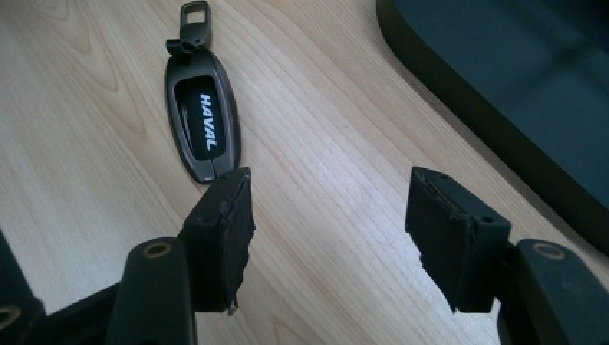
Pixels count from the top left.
From the viewpoint of this shot, is pixel <260, 32> under 9 cm away? Answer yes or no.

no

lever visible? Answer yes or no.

no

Does this frame include the fob? Answer yes or no.

yes

